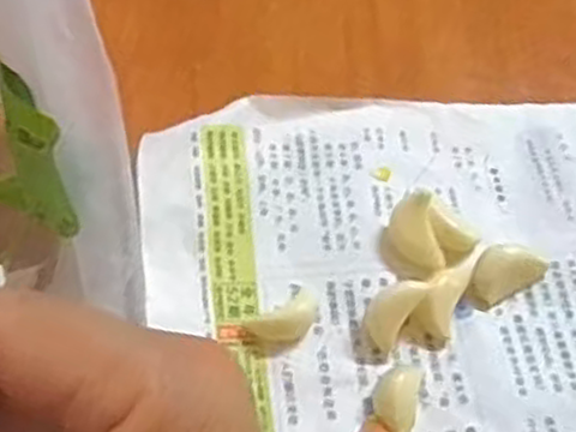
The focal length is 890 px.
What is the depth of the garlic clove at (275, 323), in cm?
32.8
